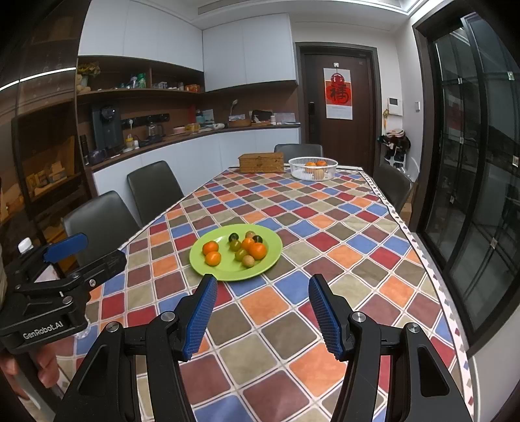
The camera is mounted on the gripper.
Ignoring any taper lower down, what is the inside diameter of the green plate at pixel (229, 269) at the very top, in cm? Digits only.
19.4
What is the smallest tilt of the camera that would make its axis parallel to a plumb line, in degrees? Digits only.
65
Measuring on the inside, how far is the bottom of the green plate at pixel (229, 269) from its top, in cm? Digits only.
1.5
